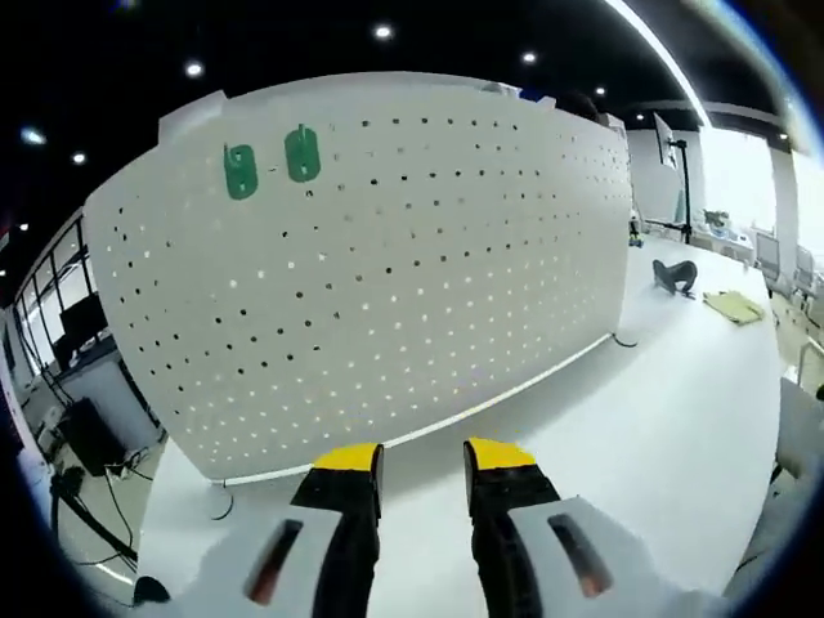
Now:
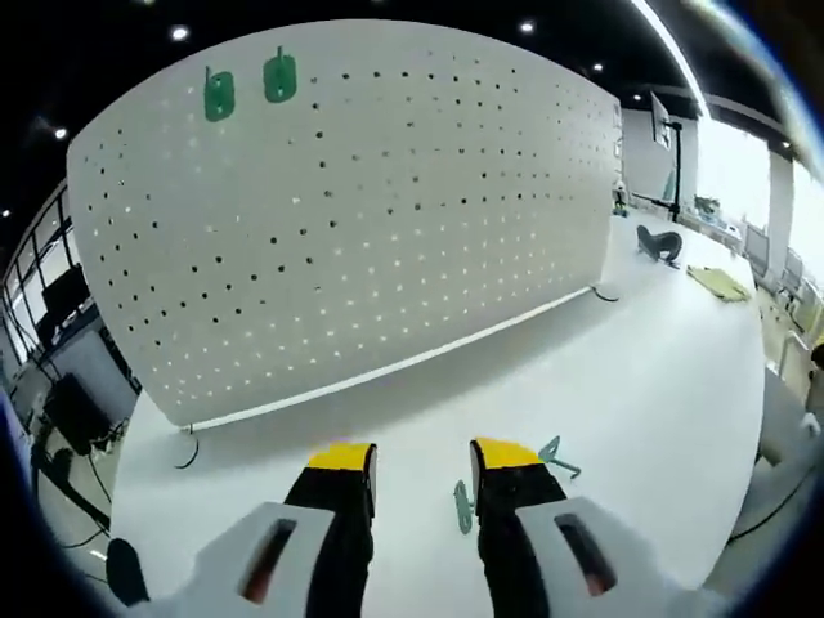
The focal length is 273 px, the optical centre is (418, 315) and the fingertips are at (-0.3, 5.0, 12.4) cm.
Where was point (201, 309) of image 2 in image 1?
[225, 359]
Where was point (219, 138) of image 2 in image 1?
[242, 213]
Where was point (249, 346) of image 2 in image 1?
[275, 398]
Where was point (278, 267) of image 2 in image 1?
[305, 321]
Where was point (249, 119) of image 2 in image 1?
[272, 195]
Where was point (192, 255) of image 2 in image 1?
[216, 307]
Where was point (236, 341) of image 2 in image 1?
[262, 393]
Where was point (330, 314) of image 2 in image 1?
[357, 369]
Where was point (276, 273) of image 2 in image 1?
[302, 328]
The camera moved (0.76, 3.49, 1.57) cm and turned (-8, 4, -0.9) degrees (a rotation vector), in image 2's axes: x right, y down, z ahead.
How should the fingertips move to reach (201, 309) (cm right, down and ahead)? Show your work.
Same point in image 1: (225, 359)
Lens distortion: too large to triangulate
Depth ≈ 18.6 cm
Right of the camera ≈ -19.4 cm
Down from the camera ≈ -0.5 cm
Offset = (right, down, depth) - fingertips = (-19.4, -0.5, 18.6) - (-0.3, 5.0, 12.4) = (-19.1, -5.5, 6.2) cm
Between the fingers? no
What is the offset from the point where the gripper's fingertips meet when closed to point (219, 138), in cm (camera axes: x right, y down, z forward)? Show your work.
Same point in image 1: (242, 213)
Lens distortion: too large to triangulate
Depth ≈ 13.1 cm
Right of the camera ≈ -15.1 cm
Down from the camera ≈ -13.5 cm
Offset = (right, down, depth) - fingertips = (-15.1, -13.5, 13.1) - (-0.3, 5.0, 12.4) = (-14.8, -18.5, 0.7) cm
Between the fingers? no
